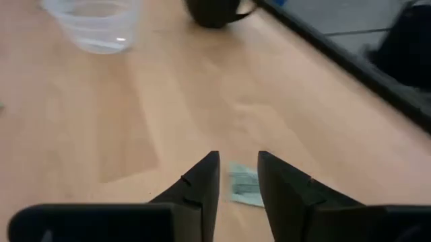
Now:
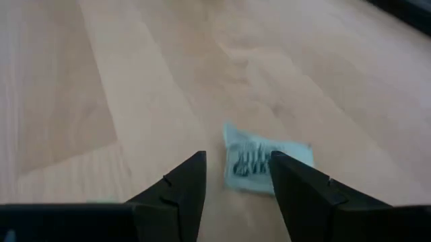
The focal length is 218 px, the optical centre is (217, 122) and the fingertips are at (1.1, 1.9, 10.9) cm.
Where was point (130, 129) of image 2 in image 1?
[167, 157]
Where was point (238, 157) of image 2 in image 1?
[239, 182]
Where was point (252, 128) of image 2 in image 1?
[248, 163]
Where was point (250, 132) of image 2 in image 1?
[247, 166]
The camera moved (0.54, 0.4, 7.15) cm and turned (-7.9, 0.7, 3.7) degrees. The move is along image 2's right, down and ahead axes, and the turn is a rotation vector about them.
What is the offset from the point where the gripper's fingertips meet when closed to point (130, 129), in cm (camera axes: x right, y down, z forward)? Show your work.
Match in image 1: (167, 157)
Lens distortion: small
Corrected for the turn = (167, 157) rotated by (7.9, -0.7, -3.7) degrees = (166, 130)
Shift in x = 166 - 130 = 36 px
Pixels from centre = 166 - 217 = -51 px
Depth = (focal length · move right - pixels from centre · move ahead) / shift = (218 · 0.54 - (-51) · 7.15) / 36 = (117.72 - (-364.65)) / 36 = 482.37 / 36 = 13.4 cm
Right of the camera = (x - centre x) · depth / focal length = (130 - 217) · 13.4 / 218 = -5.3 cm
Down from the camera = (y - centre y) · depth / focal length = (129 - 122) · 13.4 / 218 = 0.4 cm
Offset = (right, down, depth) - fingertips = (-5.3, 0.4, 13.4) - (1.1, 1.9, 10.9) = (-6.4, -1.5, 2.5) cm
Between the fingers? no
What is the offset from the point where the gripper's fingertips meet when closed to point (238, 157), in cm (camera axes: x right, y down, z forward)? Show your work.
Match in image 1: (239, 182)
Lens distortion: small
Corrected for the turn = (239, 182) rotated by (7.9, -0.7, -3.7) degrees = (239, 149)
Shift in y = 149 - 157 = -8 px, too small to triangulate
Depth by eye ≈ 12.1 cm
Right of the camera = (x - centre x) · depth / focal length = (238 - 217) · 12.1 / 218 = 1.2 cm
Down from the camera = (y - centre y) · depth / focal length = (157 - 122) · 12.1 / 218 = 1.9 cm
Offset = (right, down, depth) - fingertips = (1.2, 1.9, 12.1) - (1.1, 1.9, 10.9) = (0.1, 0.0, 1.2) cm
Between the fingers? maybe
